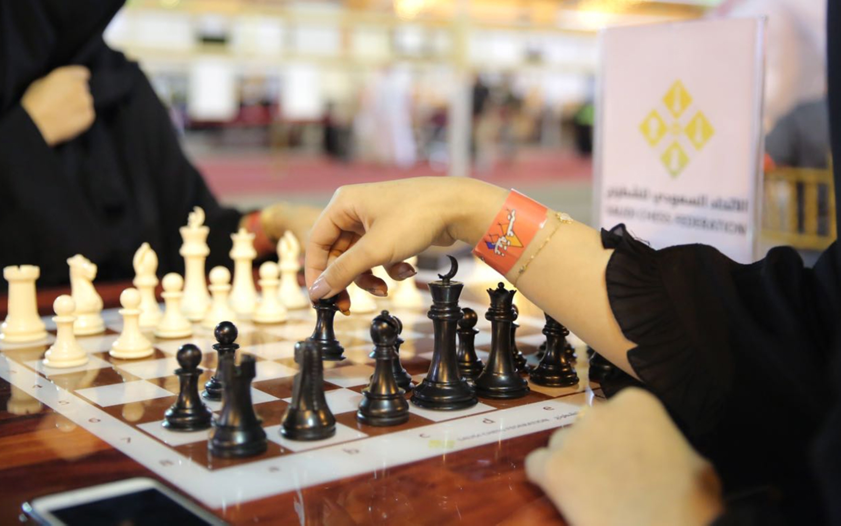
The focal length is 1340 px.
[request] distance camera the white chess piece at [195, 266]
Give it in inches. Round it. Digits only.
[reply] 46
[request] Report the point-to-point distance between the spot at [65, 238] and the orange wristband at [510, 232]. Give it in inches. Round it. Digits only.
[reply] 24
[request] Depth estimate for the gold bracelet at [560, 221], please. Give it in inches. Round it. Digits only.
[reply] 35
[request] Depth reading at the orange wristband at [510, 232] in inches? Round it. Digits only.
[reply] 35
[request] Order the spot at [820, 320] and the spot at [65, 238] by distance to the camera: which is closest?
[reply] spot at [820, 320]
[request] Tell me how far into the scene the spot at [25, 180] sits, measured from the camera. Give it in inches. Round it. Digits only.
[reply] 51
